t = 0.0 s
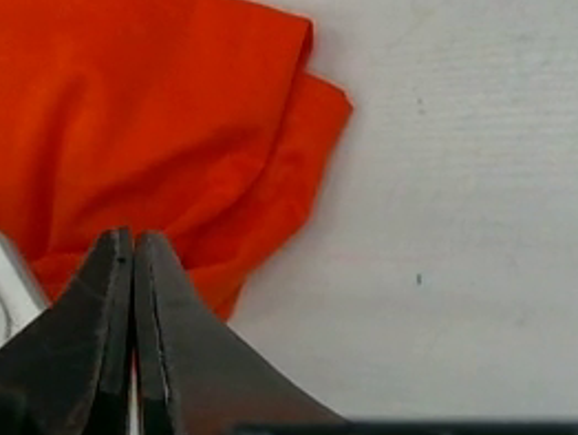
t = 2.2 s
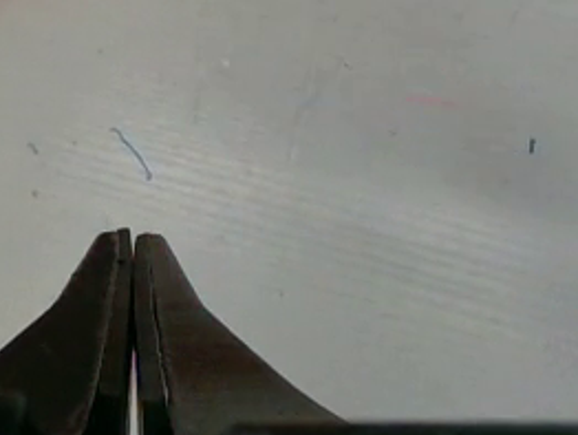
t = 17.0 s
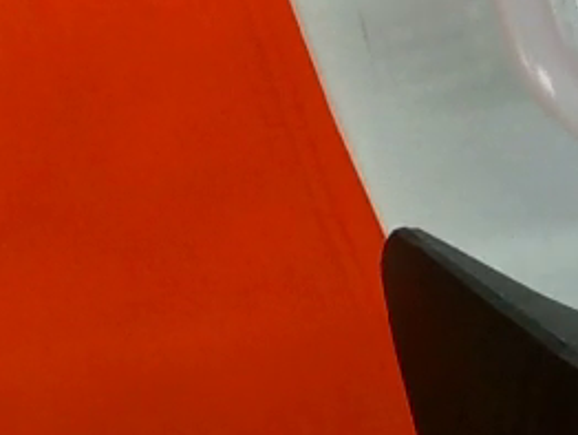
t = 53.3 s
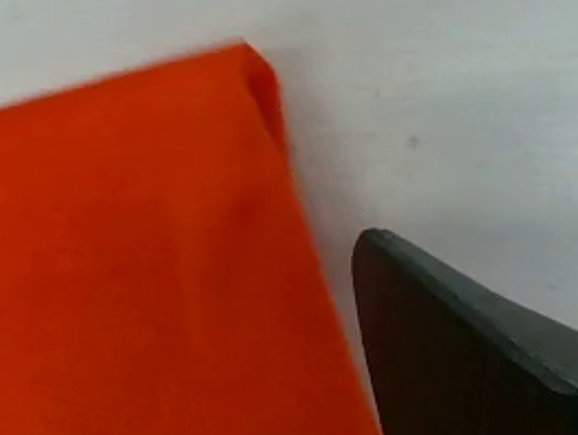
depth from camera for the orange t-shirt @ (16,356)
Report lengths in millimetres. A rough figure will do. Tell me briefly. Close to 259 mm.
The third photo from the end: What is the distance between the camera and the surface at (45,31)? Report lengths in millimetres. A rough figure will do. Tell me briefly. That's 316 mm.
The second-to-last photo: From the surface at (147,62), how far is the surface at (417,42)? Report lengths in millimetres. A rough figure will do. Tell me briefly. About 100 mm.
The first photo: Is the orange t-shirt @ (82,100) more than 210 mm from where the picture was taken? yes
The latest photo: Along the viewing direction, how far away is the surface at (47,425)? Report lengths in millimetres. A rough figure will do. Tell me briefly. That's 258 mm.
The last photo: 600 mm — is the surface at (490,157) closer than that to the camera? yes
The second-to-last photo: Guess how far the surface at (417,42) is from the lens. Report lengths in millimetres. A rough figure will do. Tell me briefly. Roughly 326 mm.
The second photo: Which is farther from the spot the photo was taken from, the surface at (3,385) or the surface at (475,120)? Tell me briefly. That would be the surface at (475,120).
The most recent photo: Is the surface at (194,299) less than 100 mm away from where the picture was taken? no
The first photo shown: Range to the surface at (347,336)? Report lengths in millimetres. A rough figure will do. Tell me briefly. Depth: 395 mm.
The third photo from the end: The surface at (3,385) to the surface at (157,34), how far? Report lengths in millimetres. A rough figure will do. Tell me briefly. It comes to 238 mm.
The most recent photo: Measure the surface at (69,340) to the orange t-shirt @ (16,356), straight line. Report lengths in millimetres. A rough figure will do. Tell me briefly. It comes to 18 mm.
